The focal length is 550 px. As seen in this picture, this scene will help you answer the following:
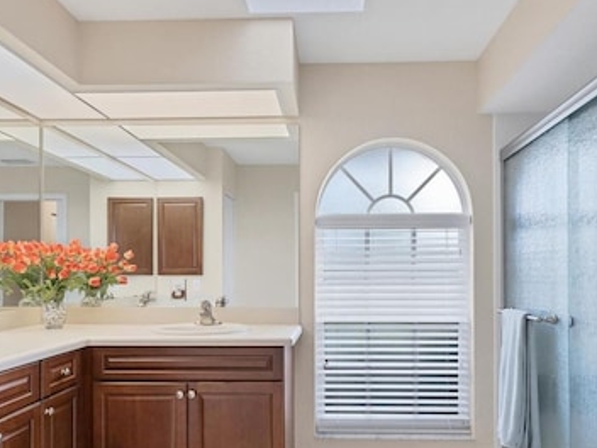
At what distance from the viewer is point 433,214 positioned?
3214 mm

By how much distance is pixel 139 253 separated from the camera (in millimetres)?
3170

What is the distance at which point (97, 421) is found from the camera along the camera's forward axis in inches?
99.4

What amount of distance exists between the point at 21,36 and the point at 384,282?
2.17m

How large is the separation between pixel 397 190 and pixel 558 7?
4.51 ft

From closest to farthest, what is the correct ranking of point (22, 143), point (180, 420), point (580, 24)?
point (580, 24) → point (180, 420) → point (22, 143)

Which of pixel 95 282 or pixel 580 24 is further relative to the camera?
pixel 95 282

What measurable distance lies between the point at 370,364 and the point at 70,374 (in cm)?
164

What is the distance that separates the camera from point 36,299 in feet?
9.75

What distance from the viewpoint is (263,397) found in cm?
252

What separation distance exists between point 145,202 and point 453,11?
1.91 metres

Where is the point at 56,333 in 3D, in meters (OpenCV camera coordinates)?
(-1.20, 0.55, 2.72)

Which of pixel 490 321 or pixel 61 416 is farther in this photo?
pixel 490 321

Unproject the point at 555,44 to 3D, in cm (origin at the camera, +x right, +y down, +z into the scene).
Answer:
(105, -72, 227)

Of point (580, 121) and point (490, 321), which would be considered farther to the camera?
point (490, 321)

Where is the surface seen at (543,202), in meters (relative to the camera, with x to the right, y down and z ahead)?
(1.14, -0.09, 2.51)

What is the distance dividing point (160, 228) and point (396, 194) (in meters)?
1.40

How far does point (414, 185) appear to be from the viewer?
10.7 feet

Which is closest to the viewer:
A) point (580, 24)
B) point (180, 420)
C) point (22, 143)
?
point (580, 24)

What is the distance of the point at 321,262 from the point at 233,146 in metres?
0.85

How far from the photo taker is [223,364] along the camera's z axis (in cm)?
255

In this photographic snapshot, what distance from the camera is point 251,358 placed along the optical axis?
255 cm

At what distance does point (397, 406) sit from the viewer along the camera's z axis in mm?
3120
